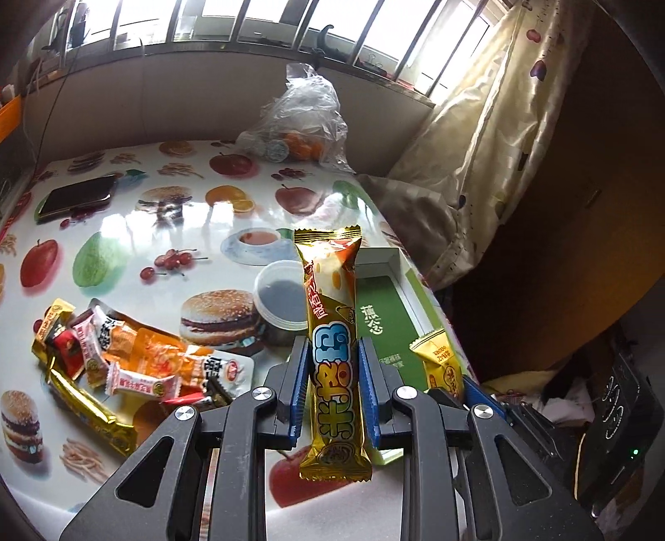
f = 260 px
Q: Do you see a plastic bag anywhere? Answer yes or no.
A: Yes.
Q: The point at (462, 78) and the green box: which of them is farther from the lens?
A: The point at (462, 78).
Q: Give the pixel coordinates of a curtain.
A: (465, 175)
